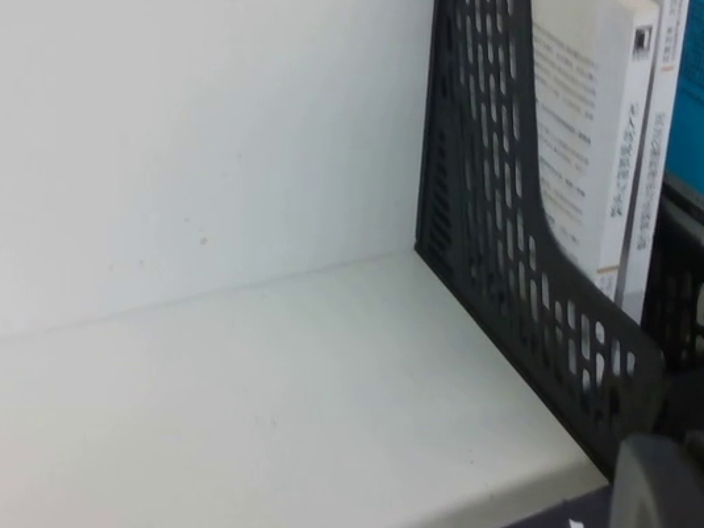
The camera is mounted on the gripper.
Looking at this photo, what's the depth of pixel (x=528, y=320)?

48.5 centimeters

Which one is more distant from the lens: pixel (x=617, y=57) or pixel (x=513, y=65)?

pixel (x=513, y=65)

Where along the depth axis is pixel (x=534, y=526), counting from the camera?

34.3 centimeters

How far into the scene is pixel (x=588, y=7), counting from the camera?

36.1 centimeters

Looking at this photo, what's the depth of pixel (x=315, y=132)?

54.8 centimeters

what depth is pixel (x=471, y=487) at

44.9 centimeters

How much distance lies between pixel (x=534, y=526) and pixel (x=513, y=65), point to point?

24.5 centimeters

